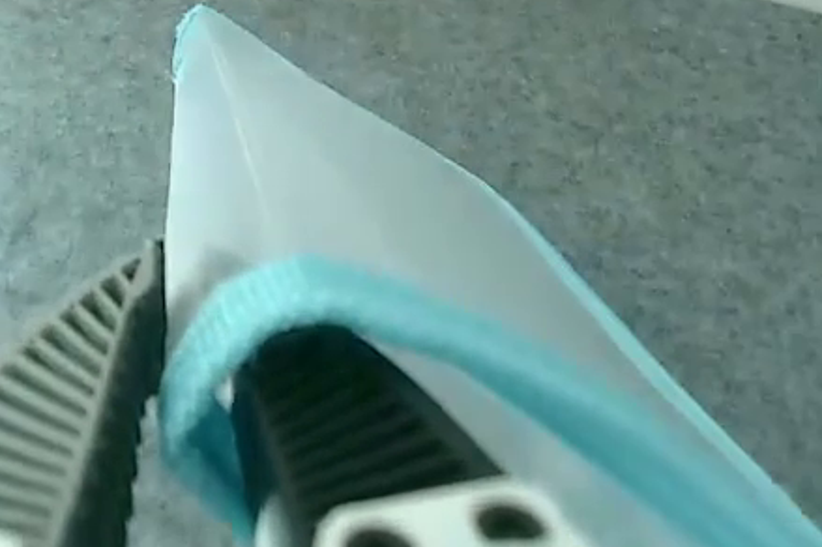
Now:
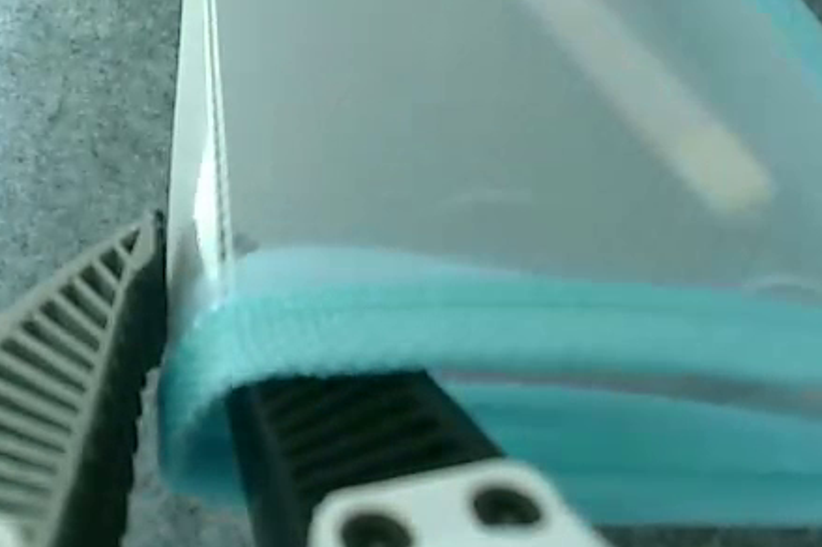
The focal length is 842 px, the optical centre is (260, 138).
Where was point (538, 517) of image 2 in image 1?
on the gripper
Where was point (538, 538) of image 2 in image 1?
on the gripper
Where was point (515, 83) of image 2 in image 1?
hidden
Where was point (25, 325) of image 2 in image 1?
on the gripper
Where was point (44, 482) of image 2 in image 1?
on the gripper
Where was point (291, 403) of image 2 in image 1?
on the gripper
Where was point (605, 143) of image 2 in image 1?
hidden
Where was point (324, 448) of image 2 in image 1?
on the gripper
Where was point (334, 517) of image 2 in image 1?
on the gripper
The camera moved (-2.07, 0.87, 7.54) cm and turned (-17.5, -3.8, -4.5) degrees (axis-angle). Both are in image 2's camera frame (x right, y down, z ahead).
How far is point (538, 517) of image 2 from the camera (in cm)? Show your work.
Match in image 1: it moves with the camera, so can't triangulate
Depth by eye ≈ 6.3 cm
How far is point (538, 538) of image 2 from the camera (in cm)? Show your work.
Match in image 1: it moves with the camera, so can't triangulate
Depth by eye ≈ 6.1 cm
